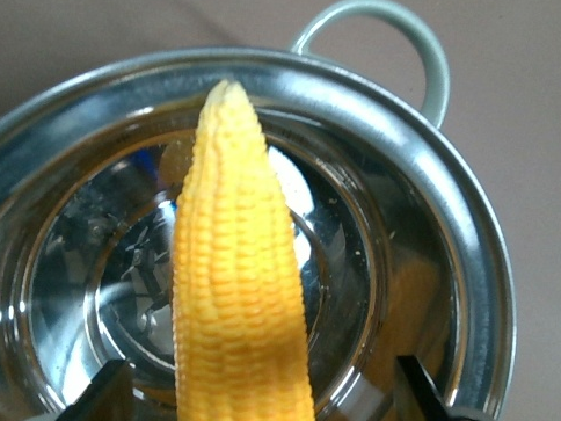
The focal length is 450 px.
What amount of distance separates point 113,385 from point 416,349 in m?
0.15

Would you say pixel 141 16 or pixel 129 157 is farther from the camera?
pixel 141 16

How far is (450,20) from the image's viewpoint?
1.007 feet

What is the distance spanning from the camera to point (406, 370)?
13.6 cm

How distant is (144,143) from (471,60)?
250 millimetres

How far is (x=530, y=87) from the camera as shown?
333 millimetres

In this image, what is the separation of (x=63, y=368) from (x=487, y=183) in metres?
0.30

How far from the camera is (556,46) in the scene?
0.33m

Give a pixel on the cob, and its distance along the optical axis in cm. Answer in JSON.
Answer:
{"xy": [264, 385], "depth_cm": 15.1}

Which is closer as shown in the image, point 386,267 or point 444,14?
point 386,267

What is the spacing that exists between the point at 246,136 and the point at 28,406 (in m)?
0.16

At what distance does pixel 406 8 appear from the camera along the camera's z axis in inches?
11.68

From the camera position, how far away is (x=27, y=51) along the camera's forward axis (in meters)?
0.25

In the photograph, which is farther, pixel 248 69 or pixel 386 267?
pixel 386 267

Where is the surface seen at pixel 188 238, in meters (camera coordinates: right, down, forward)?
(-0.030, 0.009, 0.150)

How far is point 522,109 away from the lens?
33.4cm

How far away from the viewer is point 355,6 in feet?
0.57

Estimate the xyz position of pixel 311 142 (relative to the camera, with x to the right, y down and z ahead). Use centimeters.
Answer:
(1.3, -3.0, 19.3)
